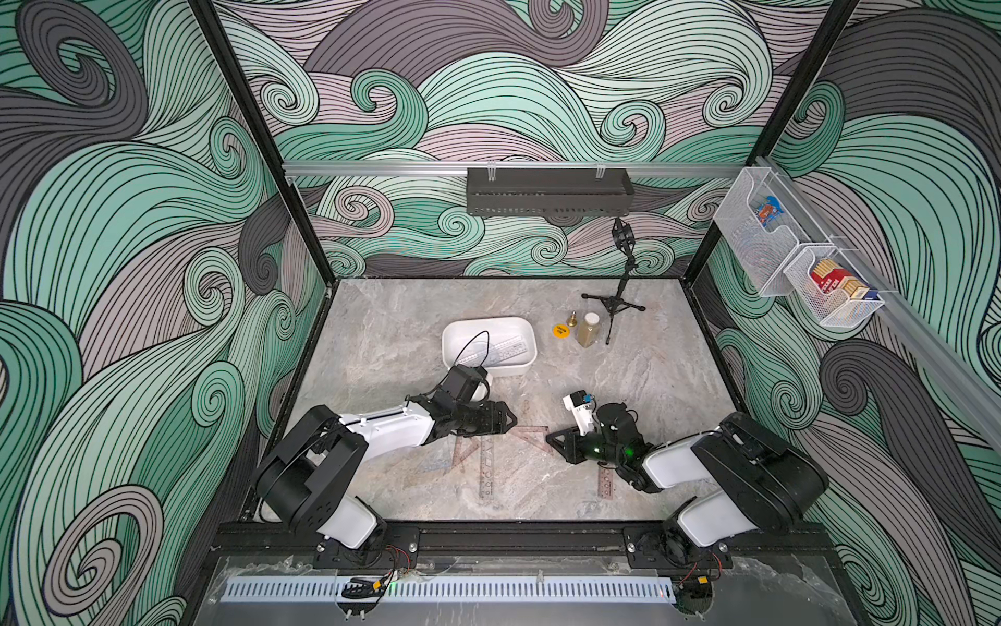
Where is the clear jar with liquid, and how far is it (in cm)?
(588, 332), 100.7 cm
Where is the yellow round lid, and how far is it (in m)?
(559, 330), 1.099 m
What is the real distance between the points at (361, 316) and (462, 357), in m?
0.362
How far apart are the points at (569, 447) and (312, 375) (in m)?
0.686
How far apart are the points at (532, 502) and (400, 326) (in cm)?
59.4
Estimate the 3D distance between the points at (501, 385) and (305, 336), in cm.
61.5
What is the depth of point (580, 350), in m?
1.057
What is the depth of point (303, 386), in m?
0.990
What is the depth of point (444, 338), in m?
1.017
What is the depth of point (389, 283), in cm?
123.7
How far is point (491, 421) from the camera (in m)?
0.778
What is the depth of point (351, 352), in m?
1.055
